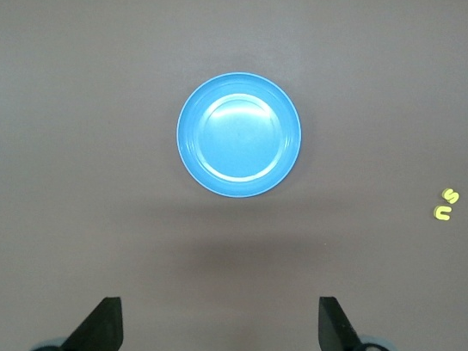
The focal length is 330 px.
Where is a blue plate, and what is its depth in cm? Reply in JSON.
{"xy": [238, 127], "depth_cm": 54.3}
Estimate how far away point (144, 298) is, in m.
0.600
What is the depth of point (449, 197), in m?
0.555
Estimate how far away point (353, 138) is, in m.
0.548
